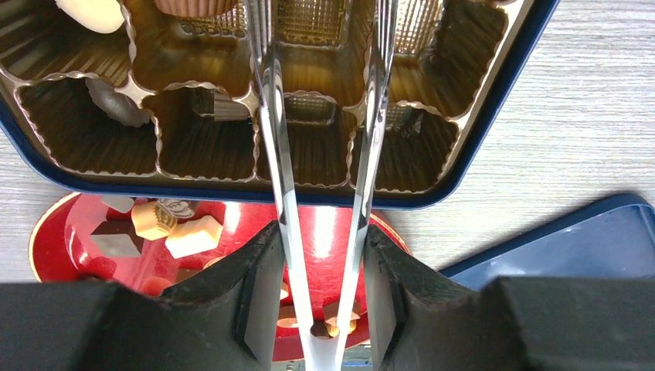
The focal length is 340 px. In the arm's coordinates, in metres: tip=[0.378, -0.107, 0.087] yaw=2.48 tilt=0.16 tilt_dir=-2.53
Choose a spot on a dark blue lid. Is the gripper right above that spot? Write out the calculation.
Dark blue lid: at (596, 243)
Spot straight below the gripper: (320, 205)
Error right in the image ≈ 0.238 m
Error up in the image ≈ -0.112 m
Image right, in the arm's axes = (cos(yaw), sin(yaw)) = (cos(2.48), sin(2.48)) = (-0.789, 0.614)
Image up, in the arm's axes = (-sin(yaw), cos(yaw)) = (-0.614, -0.789)
Move = error right · image right + error up · image up = 0.238 · (-0.789, 0.614) + (-0.112) · (-0.614, -0.789) = (-0.119, 0.234) m
Goal = tip + move = (0.378, -0.107) + (-0.119, 0.234) = (0.259, 0.127) m
Distance to move = √((-0.119)² + 0.234²) = 0.263 m
Lined up (within 0.02 m)? 0.263 ≥ 0.02, so no
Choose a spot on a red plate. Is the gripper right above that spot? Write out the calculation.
Red plate: at (66, 259)
Spot straight below the gripper: (320, 205)
Error right in the image ≈ -0.207 m
Error up in the image ≈ -0.110 m
Image right, in the arm's axes = (cos(yaw), sin(yaw)) = (cos(2.48), sin(2.48)) = (-0.789, 0.614)
Image up, in the arm's axes = (-sin(yaw), cos(yaw)) = (-0.614, -0.789)
Move = error right · image right + error up · image up = -0.207 · (-0.789, 0.614) + (-0.110) · (-0.614, -0.789) = (0.231, -0.040) m
Goal = tip + move = (0.378, -0.107) + (0.231, -0.040) = (0.609, -0.147) m
Distance to move = √(0.231² + (-0.040)²) = 0.234 m
Lined up (within 0.02 m)? 0.234 ≥ 0.02, so no
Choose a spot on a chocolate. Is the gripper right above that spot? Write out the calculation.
Chocolate: at (114, 237)
Spot straight below the gripper: (320, 205)
Error right in the image ≈ -0.142 m
Error up in the image ≈ -0.065 m
Image right, in the arm's axes = (cos(yaw), sin(yaw)) = (cos(2.48), sin(2.48)) = (-0.789, 0.614)
Image up, in the arm's axes = (-sin(yaw), cos(yaw)) = (-0.614, -0.789)
Move = error right · image right + error up · image up = -0.142 · (-0.789, 0.614) + (-0.065) · (-0.614, -0.789) = (0.152, -0.036) m
Goal = tip + move = (0.378, -0.107) + (0.152, -0.036) = (0.530, -0.143) m
Distance to move = √(0.152² + (-0.036)²) = 0.156 m
Lined up (within 0.02 m)? 0.156 ≥ 0.02, so no
